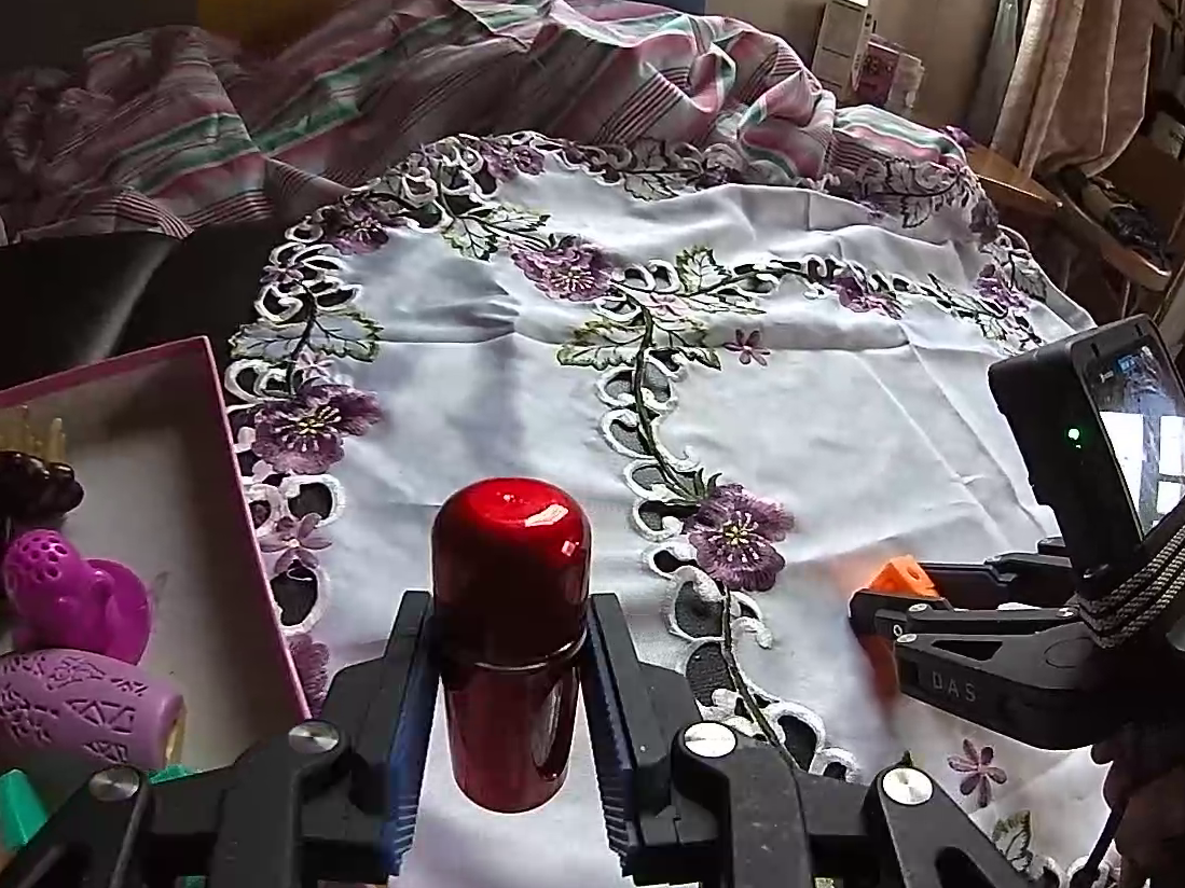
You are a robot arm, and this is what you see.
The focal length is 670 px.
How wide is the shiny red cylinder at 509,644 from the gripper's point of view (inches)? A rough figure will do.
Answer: The shiny red cylinder at 509,644: about 1 inch.
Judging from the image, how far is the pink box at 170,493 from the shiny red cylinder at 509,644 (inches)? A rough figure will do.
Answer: It's about 8 inches.
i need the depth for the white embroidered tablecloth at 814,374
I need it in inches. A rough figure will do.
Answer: I'd say 14 inches.
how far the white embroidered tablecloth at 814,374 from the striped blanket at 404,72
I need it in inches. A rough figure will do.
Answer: Somewhere around 19 inches.
